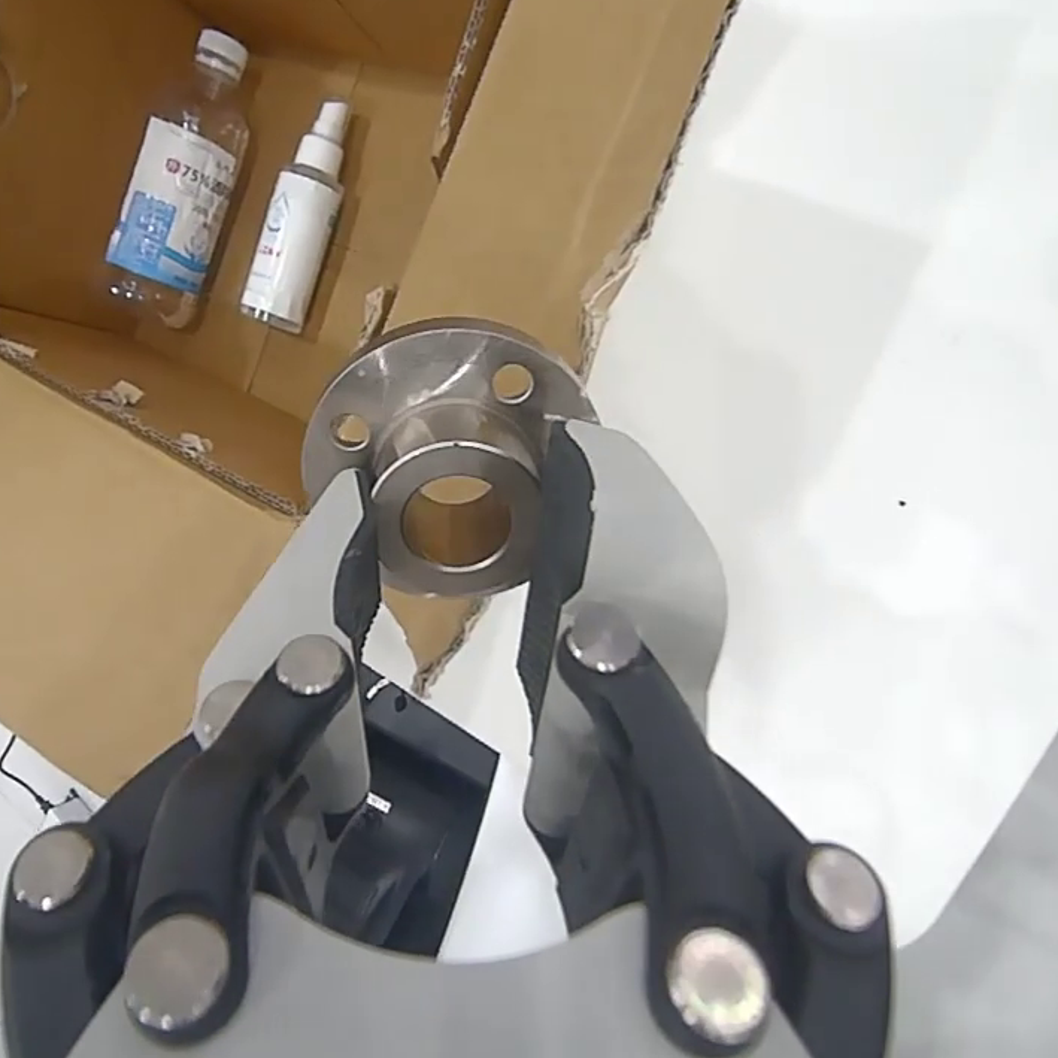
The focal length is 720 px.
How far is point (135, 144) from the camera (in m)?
0.424
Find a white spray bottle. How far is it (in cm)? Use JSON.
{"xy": [300, 220], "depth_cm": 41.9}
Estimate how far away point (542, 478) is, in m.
0.124
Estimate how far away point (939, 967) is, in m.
0.822
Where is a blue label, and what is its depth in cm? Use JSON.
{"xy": [173, 188], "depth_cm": 43.0}
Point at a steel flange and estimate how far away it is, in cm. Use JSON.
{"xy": [442, 446], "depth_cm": 12.4}
